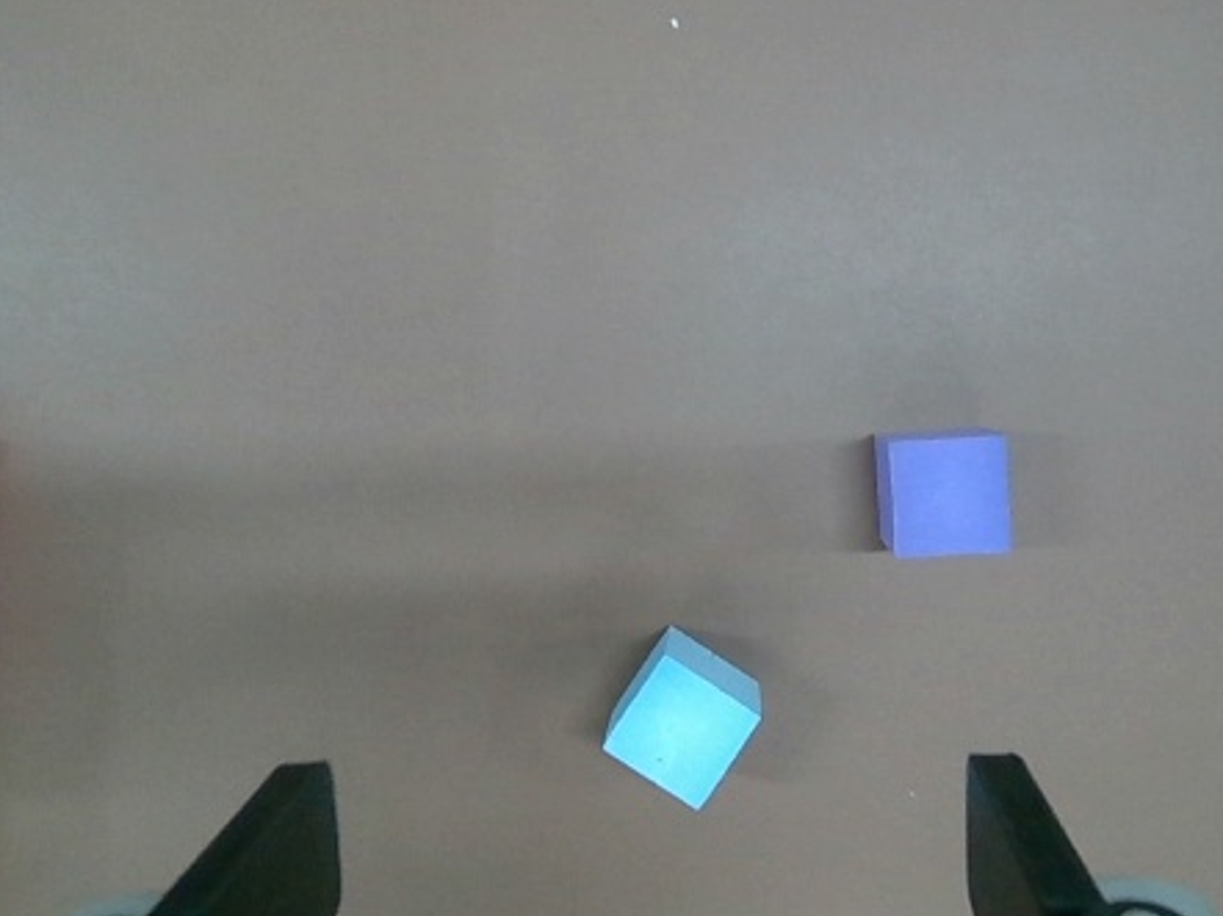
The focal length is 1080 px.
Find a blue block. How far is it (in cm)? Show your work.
Position in the image: (682, 726)
Endpoints: (631, 683), (737, 752)
Span in the image = sqrt((737 - 631)^2 + (752 - 683)^2) = 126 px
Physical span ≈ 6.5 cm
Depth = focal length * physical span / span in the image = 1080 * 6.5 / 126 = 55.7 cm
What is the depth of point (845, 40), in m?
0.593
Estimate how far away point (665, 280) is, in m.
0.598
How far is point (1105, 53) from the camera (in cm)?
59.2
